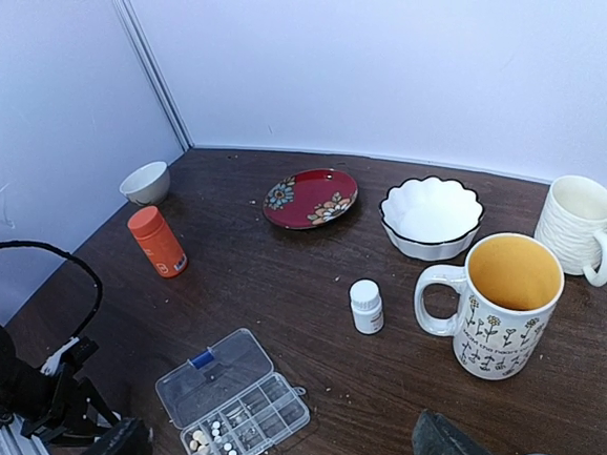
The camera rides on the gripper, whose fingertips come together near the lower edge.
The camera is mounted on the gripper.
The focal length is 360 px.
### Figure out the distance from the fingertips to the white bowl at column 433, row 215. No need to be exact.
439 millimetres away.

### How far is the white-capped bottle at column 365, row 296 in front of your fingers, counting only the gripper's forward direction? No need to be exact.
Around 235 millimetres to go.

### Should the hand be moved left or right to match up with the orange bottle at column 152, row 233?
For the orange bottle at column 152, row 233, it's left.

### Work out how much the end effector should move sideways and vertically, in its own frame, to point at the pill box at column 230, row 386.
The gripper should go 53 millimetres left and 201 millimetres down.

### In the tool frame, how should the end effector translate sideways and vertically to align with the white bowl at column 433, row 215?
It's 215 millimetres right and 55 millimetres down.

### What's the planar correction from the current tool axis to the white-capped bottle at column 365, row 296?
Shift 87 millimetres right and 95 millimetres down.

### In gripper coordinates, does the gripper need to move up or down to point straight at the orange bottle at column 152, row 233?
Go down.

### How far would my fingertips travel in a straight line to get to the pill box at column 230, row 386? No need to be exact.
The fingertips are 302 millimetres from the pill box.

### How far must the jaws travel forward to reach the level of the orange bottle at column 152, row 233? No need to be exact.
Roughly 397 millimetres ahead of the tips.

